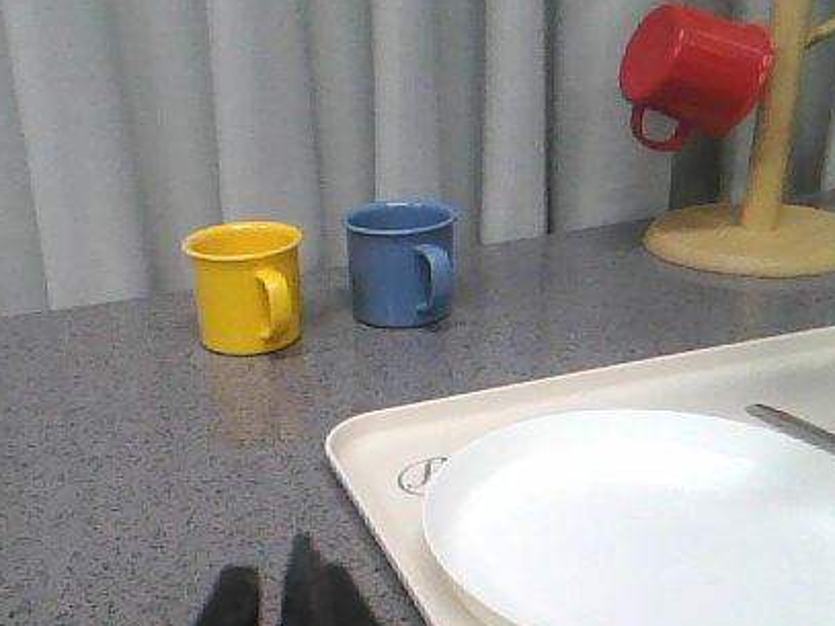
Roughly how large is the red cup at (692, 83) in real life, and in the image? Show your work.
True size ≈ 8.9 cm
Endpoints: (623, 63), (755, 101)
Apparent size = √((755 - 623)² + (101 - 63)²) = 137 px
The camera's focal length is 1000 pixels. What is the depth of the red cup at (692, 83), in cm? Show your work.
Distance from the camera = focal length · true size / apparent size = 1000 · 8.9 / 137 = 65.0 cm
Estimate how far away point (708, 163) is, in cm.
85.3
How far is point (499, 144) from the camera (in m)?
0.785
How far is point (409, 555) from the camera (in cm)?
42.2
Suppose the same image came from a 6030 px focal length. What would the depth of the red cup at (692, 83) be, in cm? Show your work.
Distance from the camera = focal length · true size / apparent size = 6030 · 8.9 / 137 = 391.7 cm
